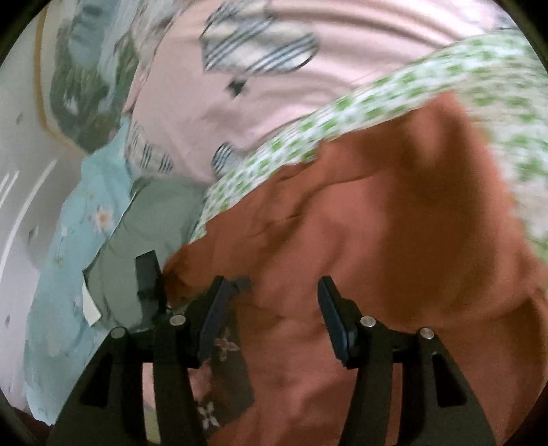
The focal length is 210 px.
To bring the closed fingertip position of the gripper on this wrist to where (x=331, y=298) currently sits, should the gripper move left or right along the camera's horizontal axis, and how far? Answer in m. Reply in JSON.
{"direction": "right", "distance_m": 0.027}

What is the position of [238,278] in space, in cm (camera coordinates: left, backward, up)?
(4.2, -25.6, -6.5)

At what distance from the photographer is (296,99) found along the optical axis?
0.35m

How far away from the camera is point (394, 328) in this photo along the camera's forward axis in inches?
5.56

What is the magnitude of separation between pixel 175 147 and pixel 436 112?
0.57 m

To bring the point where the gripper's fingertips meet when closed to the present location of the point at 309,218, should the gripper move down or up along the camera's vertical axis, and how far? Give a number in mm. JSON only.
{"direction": "up", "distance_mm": 47}

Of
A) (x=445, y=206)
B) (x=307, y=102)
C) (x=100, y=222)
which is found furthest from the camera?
(x=100, y=222)

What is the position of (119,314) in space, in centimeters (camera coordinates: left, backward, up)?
(45.7, -46.8, -26.4)

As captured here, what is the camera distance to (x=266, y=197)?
13.92 inches

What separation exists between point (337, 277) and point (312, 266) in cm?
3.7

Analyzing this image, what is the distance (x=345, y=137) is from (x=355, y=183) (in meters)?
0.07

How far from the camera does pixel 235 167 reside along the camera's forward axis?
1.723 feet

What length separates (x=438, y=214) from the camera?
5.82 inches

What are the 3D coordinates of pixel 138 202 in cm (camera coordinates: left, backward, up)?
(47.2, -63.5, 8.5)

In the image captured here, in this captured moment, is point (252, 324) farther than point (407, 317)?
Yes

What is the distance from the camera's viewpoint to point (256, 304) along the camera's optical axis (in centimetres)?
27.8

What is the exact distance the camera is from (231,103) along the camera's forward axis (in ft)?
1.21

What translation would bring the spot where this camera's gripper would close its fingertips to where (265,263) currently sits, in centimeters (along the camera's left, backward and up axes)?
(1.0, -17.2, -1.7)

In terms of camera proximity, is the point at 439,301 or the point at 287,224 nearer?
the point at 439,301

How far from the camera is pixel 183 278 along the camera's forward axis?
1.597 ft

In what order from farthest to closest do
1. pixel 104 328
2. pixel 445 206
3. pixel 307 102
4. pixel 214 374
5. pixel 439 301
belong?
pixel 104 328, pixel 307 102, pixel 214 374, pixel 445 206, pixel 439 301

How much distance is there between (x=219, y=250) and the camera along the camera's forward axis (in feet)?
1.31

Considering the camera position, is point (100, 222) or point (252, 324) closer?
point (252, 324)

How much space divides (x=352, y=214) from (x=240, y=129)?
32.8 cm

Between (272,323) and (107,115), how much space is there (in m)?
1.20

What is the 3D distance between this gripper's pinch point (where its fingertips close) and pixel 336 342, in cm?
5.9

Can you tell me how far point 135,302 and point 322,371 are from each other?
554 millimetres
